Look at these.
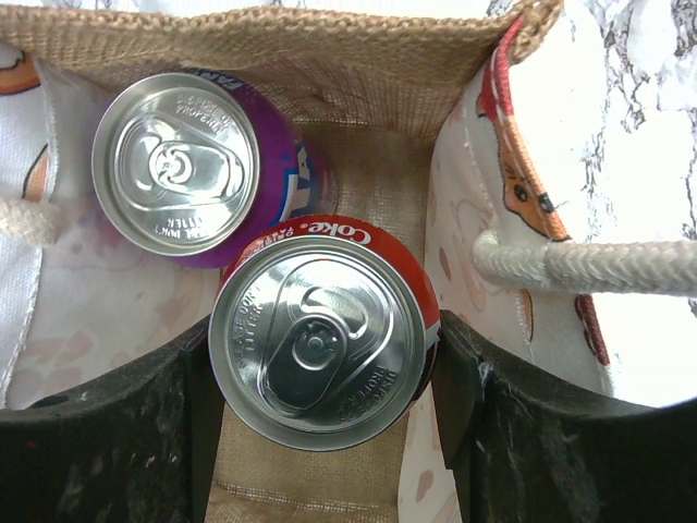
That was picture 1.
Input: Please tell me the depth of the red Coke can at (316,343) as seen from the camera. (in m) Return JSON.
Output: {"answer_m": 0.10}
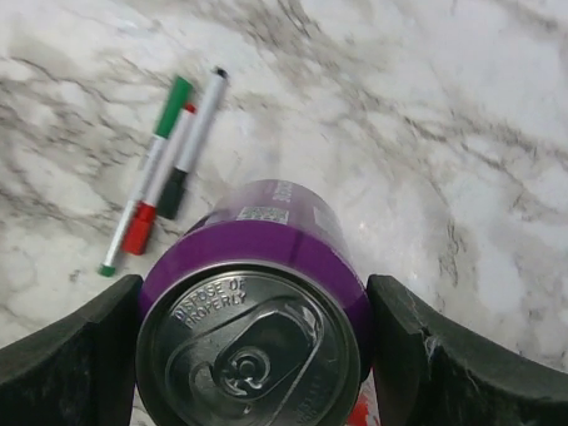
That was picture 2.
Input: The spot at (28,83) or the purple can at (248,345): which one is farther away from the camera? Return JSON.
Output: {"answer": "spot at (28,83)"}
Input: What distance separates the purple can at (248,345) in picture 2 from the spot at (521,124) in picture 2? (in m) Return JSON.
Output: {"answer_m": 0.28}
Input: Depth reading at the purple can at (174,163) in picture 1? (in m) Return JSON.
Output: {"answer_m": 0.12}
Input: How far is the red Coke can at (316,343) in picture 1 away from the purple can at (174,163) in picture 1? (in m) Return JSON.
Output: {"answer_m": 0.07}
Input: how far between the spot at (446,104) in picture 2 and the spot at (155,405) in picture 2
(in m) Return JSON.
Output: {"answer_m": 0.27}
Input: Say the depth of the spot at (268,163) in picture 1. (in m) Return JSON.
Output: {"answer_m": 0.13}
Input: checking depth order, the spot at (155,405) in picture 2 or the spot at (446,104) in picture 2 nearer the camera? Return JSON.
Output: {"answer": "spot at (155,405) in picture 2"}
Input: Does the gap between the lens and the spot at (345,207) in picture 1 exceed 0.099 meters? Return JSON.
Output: {"answer": true}
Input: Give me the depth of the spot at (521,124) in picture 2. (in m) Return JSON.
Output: {"answer_m": 0.32}
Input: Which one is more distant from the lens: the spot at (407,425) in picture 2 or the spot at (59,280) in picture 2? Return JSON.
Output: {"answer": "spot at (59,280) in picture 2"}
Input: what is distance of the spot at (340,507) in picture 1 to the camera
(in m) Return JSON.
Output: {"answer_m": 0.25}
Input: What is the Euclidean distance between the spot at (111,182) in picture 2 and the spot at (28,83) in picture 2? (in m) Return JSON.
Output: {"answer_m": 0.09}
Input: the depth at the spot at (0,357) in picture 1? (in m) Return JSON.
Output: {"answer_m": 0.12}
